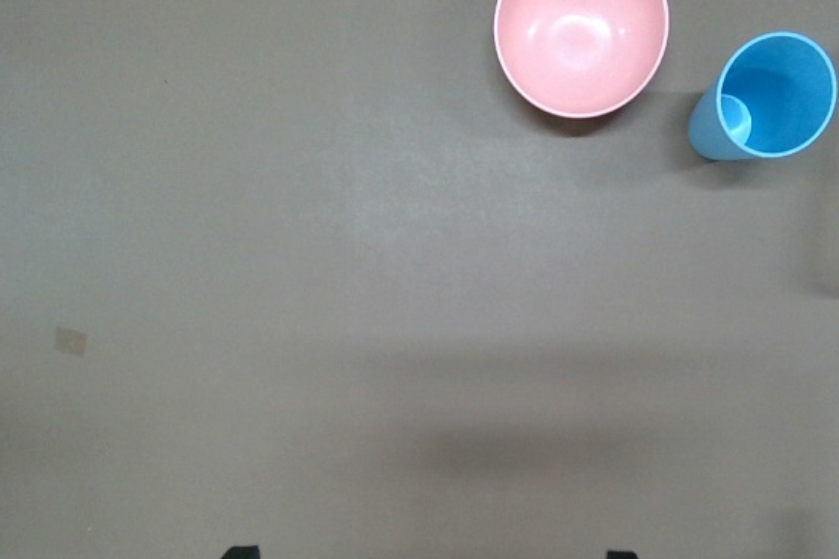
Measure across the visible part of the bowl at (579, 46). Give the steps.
True span ≈ 13.0 cm
Edges: (496, 51), (662, 51)
Span in the image = 662 - 496 = 166 px
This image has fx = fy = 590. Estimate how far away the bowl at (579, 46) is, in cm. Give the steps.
Distance from the camera = focal length · true span / span in the image = 590 · 13.0 / 166 = 46.2 cm
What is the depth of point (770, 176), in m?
0.516
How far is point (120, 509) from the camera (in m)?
0.589
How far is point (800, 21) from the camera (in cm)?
49.4
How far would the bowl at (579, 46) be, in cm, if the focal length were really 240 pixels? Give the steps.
Distance from the camera = focal length · true span / span in the image = 240 · 13.0 / 166 = 18.8 cm
